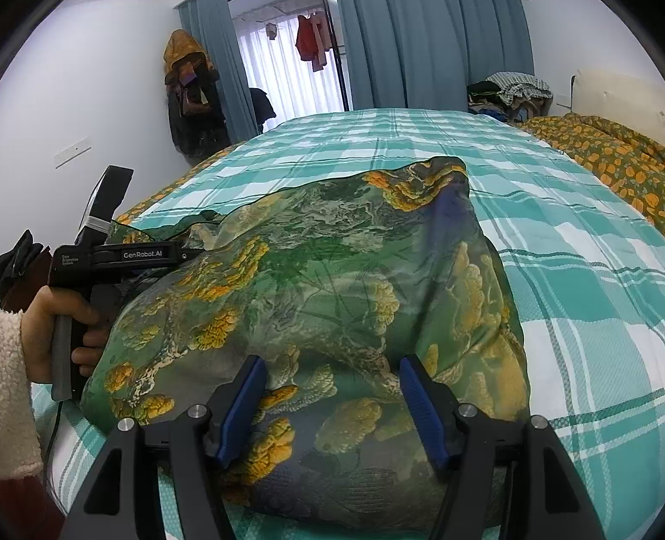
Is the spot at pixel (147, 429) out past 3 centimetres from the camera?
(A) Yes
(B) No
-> (A)
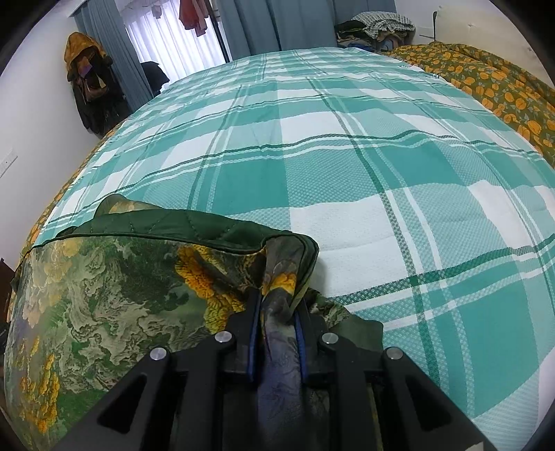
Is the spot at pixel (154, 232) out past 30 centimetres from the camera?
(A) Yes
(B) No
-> (B)
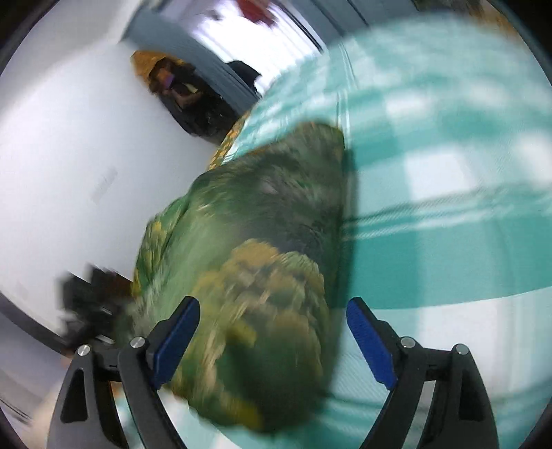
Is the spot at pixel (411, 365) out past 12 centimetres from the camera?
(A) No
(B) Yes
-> (A)
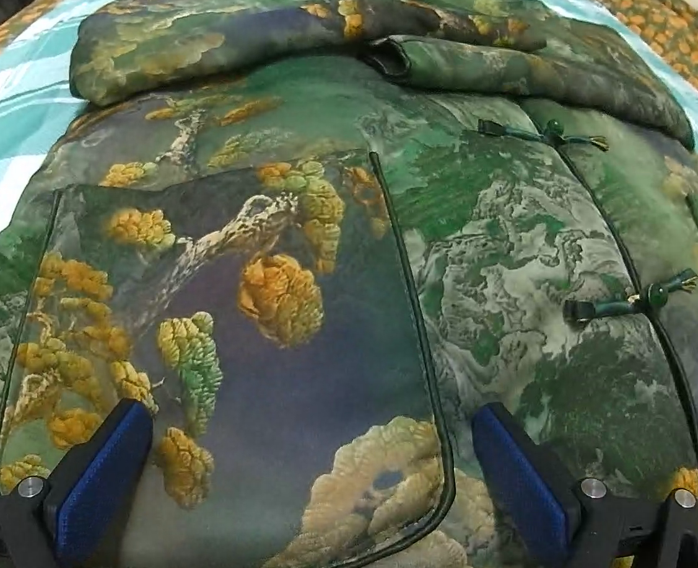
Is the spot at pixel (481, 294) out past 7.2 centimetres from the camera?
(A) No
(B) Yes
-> (B)
